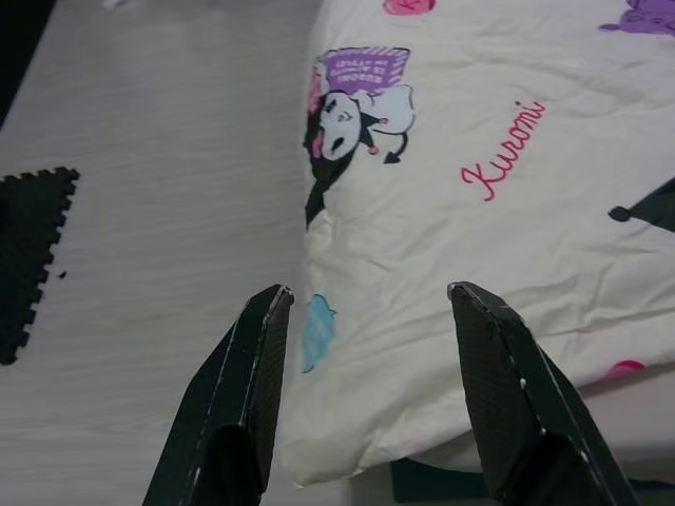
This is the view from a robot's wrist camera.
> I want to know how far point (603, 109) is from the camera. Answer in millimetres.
446 millimetres
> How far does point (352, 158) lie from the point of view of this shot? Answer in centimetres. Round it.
49 centimetres
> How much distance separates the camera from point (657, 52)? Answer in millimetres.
473 millimetres
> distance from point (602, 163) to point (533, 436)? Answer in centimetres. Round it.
43 centimetres
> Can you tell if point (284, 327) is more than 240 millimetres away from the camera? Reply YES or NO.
NO
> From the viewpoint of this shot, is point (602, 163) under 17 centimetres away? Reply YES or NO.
NO
